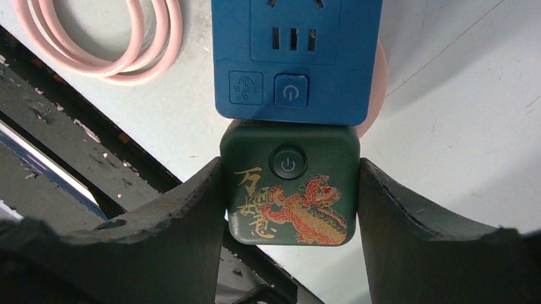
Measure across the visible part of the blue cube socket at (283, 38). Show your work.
Real size ≈ 5.8 cm
Edge pixels: (213, 35), (377, 42)
Size in the image = √((377 − 213)² + (42 − 35)²) = 164 px
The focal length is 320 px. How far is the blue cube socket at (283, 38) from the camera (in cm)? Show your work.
Depth = focal length × real size / size in the image = 320 × 5.8 / 164 = 11.3 cm
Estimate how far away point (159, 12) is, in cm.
19.5
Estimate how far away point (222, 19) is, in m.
0.111
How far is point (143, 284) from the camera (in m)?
0.063
